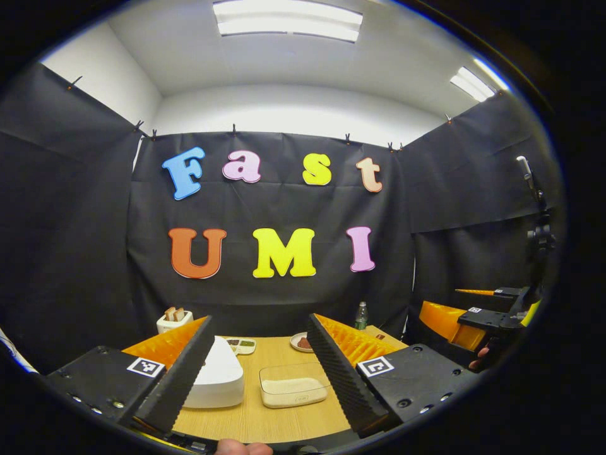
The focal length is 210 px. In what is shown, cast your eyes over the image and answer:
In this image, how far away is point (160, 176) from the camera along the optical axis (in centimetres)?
94.8

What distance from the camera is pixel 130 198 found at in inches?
33.15

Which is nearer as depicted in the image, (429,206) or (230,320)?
(230,320)

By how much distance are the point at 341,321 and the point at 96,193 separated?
5.050 feet

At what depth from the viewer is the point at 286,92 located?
163.0 cm

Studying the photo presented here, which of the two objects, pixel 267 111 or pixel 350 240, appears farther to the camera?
pixel 267 111

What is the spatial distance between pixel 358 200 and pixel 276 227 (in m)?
0.523

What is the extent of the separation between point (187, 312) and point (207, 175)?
0.852 meters

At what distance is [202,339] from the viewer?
10.5 centimetres

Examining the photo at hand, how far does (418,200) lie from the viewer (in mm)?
1133

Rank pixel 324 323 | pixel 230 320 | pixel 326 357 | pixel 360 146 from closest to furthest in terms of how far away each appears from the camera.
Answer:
pixel 326 357 < pixel 324 323 < pixel 230 320 < pixel 360 146

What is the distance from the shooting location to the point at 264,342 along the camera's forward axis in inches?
30.55

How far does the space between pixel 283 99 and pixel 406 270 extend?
193.9 centimetres

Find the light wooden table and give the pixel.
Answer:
(267, 426)

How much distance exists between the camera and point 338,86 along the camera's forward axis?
170.1 centimetres

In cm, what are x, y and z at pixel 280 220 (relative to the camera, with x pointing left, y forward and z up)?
(12.0, 108.6, 4.5)

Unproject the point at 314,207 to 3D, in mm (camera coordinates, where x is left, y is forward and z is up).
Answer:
(-68, 1137, 127)

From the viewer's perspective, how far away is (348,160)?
1.226 m
